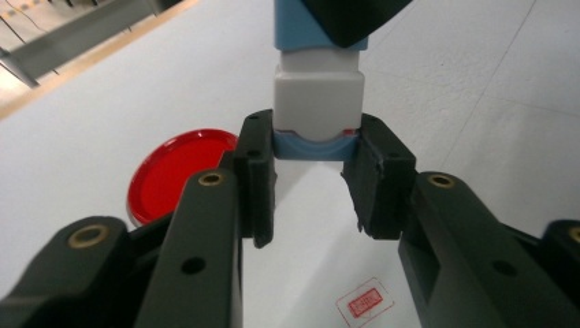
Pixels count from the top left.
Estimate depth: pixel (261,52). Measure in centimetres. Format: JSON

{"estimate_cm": 29.0}

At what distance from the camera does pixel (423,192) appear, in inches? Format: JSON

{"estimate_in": 2.7}

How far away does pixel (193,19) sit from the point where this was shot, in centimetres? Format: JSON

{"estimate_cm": 38.3}

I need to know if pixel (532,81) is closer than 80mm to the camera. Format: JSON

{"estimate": false}

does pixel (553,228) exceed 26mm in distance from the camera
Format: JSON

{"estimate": true}

